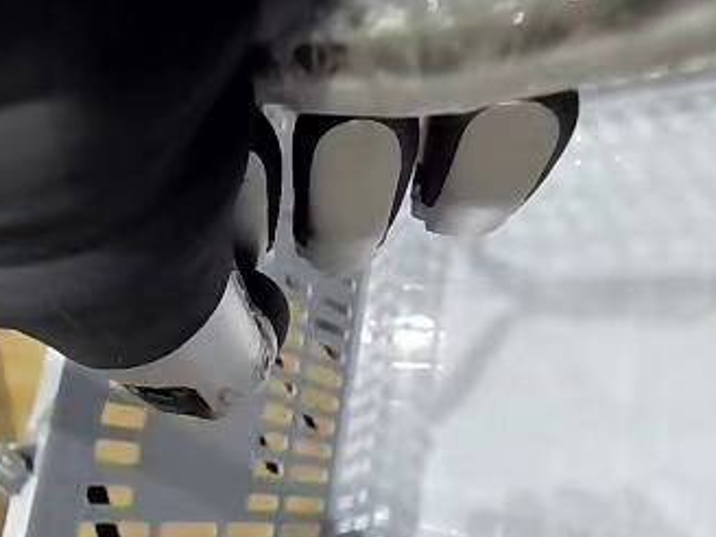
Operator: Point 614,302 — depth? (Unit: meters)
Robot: Approximately 0.333m.
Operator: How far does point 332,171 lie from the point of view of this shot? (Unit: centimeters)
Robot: I'd estimate 9.1cm.
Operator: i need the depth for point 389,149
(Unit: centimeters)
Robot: 9.1cm, roughly.
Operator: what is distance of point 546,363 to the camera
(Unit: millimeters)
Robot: Point 546,363 sits about 338mm away.
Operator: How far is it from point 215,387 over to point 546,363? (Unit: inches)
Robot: About 10.5in, straight-line.
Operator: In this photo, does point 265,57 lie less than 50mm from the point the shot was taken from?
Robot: No
